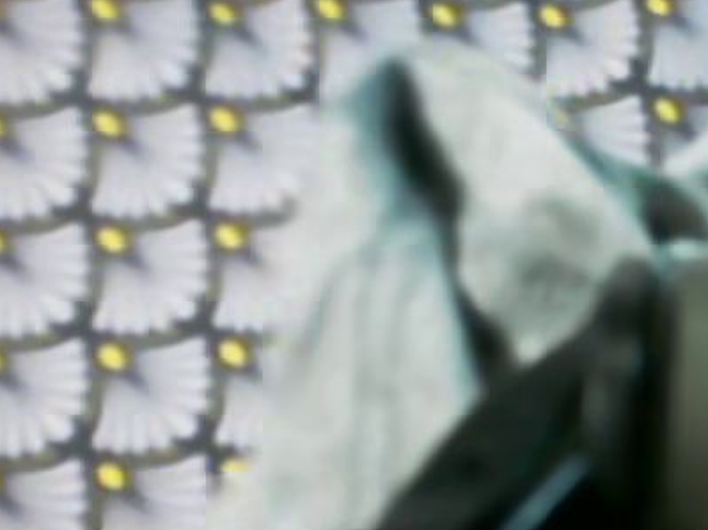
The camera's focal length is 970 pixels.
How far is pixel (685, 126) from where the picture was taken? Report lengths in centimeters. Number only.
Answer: 22.7
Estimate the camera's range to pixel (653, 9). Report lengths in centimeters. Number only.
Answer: 23.7
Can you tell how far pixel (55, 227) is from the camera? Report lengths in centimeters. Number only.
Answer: 26.1
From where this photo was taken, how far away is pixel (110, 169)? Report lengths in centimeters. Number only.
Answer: 26.1
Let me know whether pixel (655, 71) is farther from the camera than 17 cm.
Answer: Yep.
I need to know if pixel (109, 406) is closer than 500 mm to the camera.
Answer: Yep.
